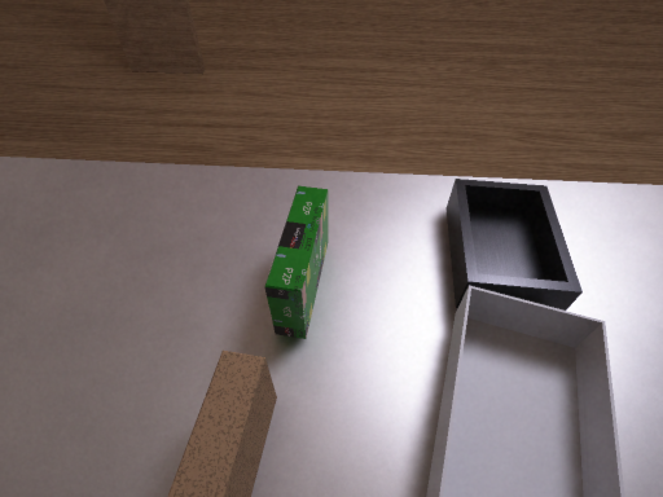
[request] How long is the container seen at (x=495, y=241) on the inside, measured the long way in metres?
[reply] 0.081 m
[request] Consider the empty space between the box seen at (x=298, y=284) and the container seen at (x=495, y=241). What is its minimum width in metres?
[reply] 0.090 m
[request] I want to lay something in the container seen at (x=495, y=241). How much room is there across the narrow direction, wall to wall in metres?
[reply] 0.053 m
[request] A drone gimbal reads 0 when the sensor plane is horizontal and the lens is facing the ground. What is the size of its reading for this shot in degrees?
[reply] 39 degrees
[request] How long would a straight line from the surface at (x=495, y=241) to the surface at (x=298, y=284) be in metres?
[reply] 0.161 m
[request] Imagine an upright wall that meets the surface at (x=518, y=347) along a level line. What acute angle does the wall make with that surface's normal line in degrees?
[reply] 0 degrees
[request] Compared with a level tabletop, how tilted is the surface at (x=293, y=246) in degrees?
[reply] 0 degrees
